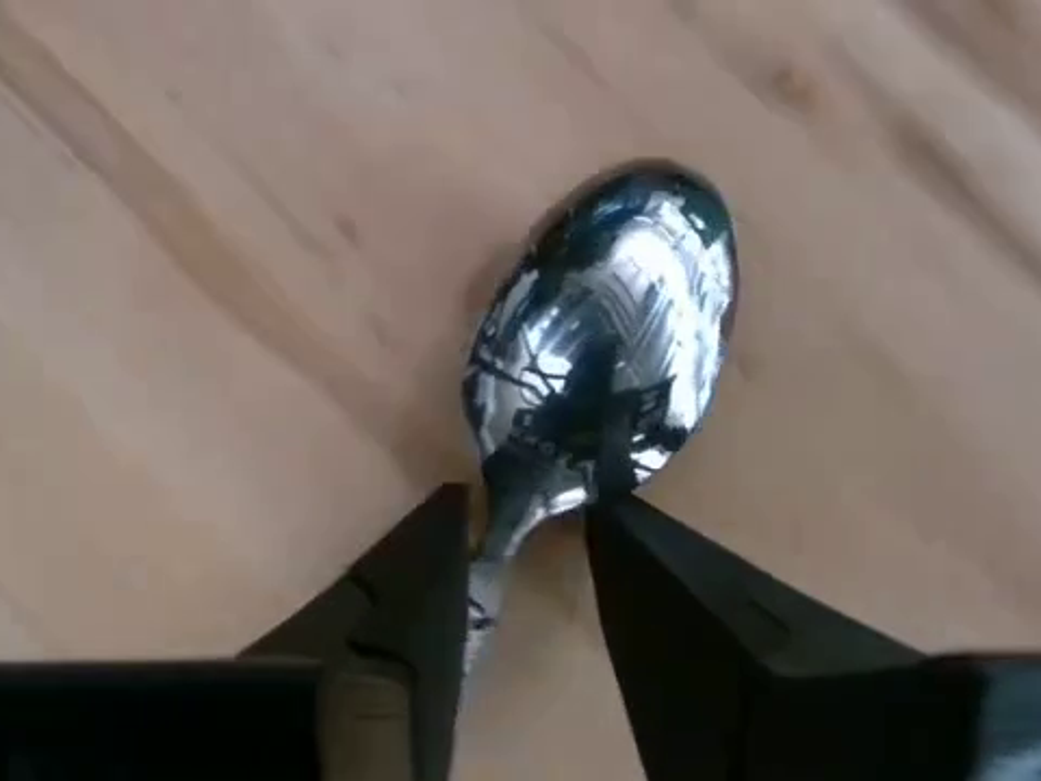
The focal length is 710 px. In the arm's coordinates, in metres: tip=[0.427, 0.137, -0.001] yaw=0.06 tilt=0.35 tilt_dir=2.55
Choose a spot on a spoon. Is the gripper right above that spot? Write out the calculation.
Spoon: pixel (597, 354)
Spot straight below the gripper: (541, 511)
Error right in the picture ≈ 0.009 m
Error up in the picture ≈ 0.027 m
Picture right, in the arm's axes = (cos(yaw), sin(yaw)) = (cos(0.06), sin(0.06)) = (0.998, 0.060)
Picture up, in the arm's axes = (-sin(yaw), cos(yaw)) = (-0.060, 0.998)
Move = error right × picture right + error up × picture up = 0.009 × (0.998, 0.060) + 0.027 × (-0.060, 0.998) = (0.007, 0.027) m
Goal = tip + move = (0.427, 0.137) + (0.007, 0.027) = (0.434, 0.164) m
Length of the move = √(0.007² + 0.027²) = 0.028 m
Lined up (within 0.02 m)? 0.028 ≥ 0.02, so no
